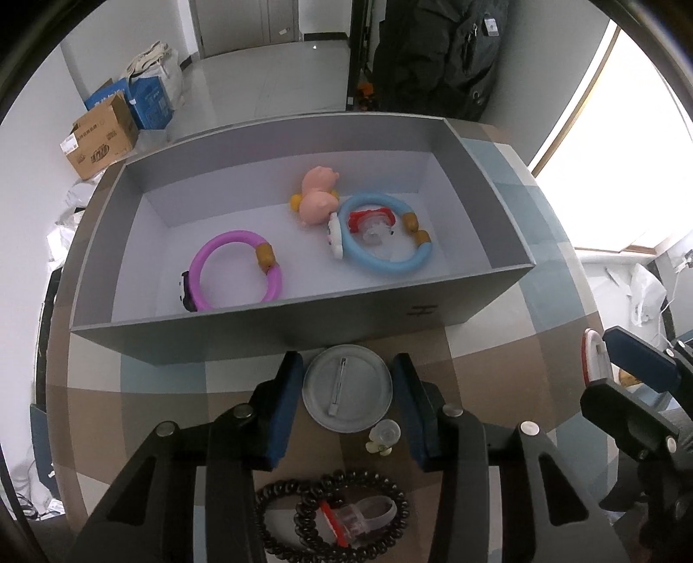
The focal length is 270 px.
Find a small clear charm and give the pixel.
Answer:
[381,437]

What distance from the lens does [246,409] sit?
0.08 metres

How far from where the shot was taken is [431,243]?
0.14 meters

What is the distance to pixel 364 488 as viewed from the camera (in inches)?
3.97

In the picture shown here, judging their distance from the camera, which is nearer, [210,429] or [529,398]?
[210,429]

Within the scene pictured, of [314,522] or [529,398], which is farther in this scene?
[529,398]

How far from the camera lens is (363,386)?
119 millimetres

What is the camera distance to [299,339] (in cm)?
10.7

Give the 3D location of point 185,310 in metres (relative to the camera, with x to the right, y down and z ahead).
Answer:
(-0.090, 0.008, 0.131)

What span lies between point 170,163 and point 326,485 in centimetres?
17.6

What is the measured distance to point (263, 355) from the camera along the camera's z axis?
125 mm

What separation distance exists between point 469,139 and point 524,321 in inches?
7.22

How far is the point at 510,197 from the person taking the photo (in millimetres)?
180

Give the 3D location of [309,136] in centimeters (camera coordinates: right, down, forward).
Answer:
(-1.8, -8.2, 11.9)

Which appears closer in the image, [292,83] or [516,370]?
[516,370]

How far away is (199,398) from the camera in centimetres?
11.4

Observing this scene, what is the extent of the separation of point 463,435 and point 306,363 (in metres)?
0.08

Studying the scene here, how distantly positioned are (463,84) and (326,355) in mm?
426
